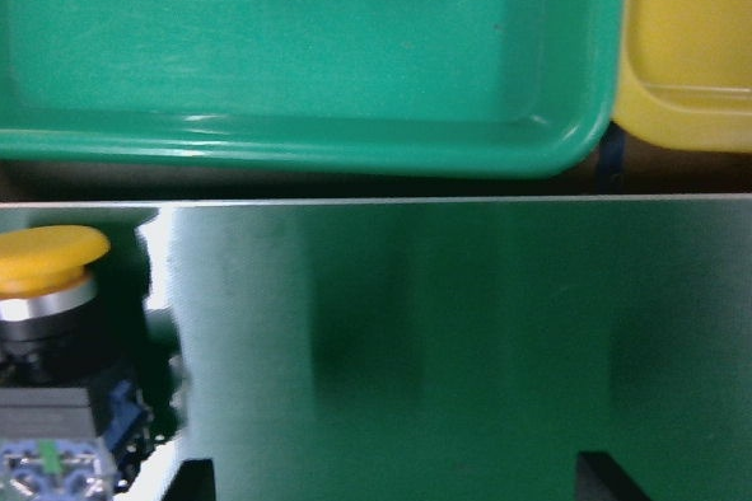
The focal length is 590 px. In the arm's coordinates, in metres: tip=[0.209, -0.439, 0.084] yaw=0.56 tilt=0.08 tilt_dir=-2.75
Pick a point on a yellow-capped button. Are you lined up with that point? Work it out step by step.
Yellow-capped button: at (29, 262)
Spot straight below the gripper: (392, 441)
Error right in the image ≈ -0.092 m
Error up in the image ≈ 0.060 m
Image right, in the arm's axes = (cos(yaw), sin(yaw)) = (cos(0.56), sin(0.56)) = (0.847, 0.531)
Image up, in the arm's axes = (-sin(yaw), cos(yaw)) = (-0.531, 0.847)
Move = error right × image right + error up × image up = -0.092 × (0.847, 0.531) + 0.060 × (-0.531, 0.847) = (-0.110, 0.002) m
Goal = tip + move = (0.209, -0.439) + (-0.110, 0.002) = (0.099, -0.437) m
Length of the move = √((-0.110)² + 0.002²) = 0.110 m
Lined up (within 0.02 m)? 0.110 ≥ 0.02, so no
